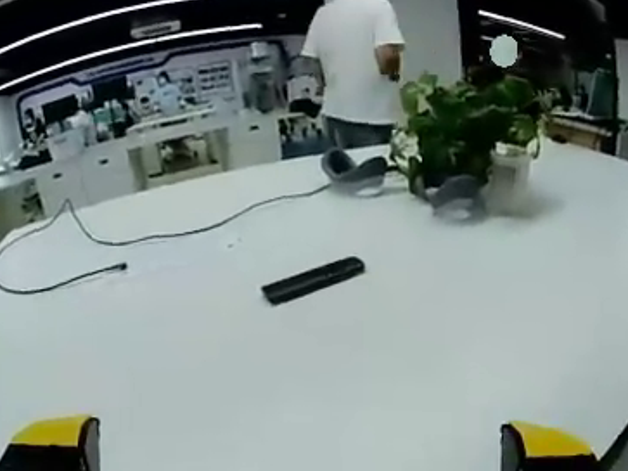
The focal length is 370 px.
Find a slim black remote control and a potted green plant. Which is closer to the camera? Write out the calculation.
Slim black remote control: at (312, 281), depth ≈ 49.5 cm
Potted green plant: at (473, 135), depth ≈ 65.8 cm
Depths: 49.5 < 65.8
Closer: slim black remote control
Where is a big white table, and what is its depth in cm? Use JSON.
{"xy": [251, 404], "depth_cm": 32.1}
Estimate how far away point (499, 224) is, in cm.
61.4
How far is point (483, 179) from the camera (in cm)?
66.1
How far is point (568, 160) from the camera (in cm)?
100.2
